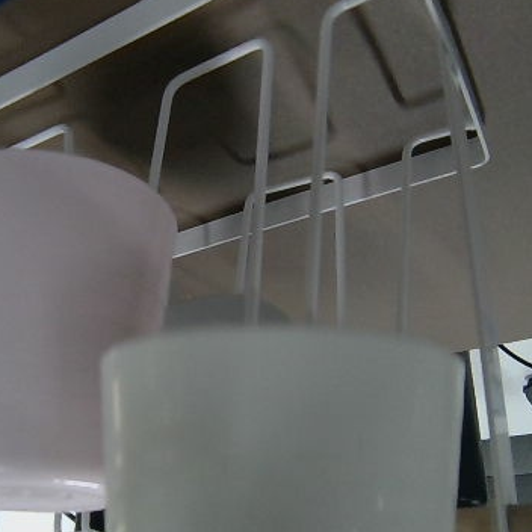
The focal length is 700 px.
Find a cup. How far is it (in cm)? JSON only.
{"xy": [280, 458], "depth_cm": 11.0}
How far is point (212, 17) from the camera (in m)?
0.235
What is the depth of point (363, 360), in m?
0.112
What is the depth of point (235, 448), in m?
0.111
